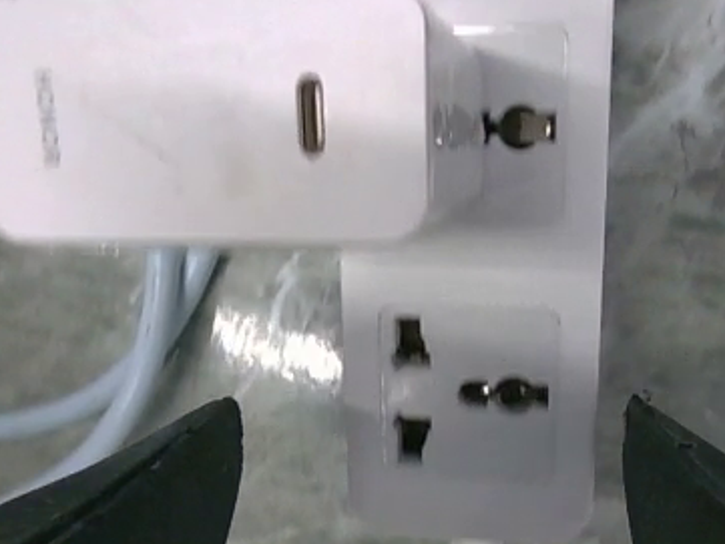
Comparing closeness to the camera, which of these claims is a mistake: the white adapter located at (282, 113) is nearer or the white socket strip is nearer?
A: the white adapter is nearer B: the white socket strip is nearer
B

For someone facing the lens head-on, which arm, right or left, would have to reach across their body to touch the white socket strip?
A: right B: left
A

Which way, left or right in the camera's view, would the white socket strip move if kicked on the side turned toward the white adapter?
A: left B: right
B

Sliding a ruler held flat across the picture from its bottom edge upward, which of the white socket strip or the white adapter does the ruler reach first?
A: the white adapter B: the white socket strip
B

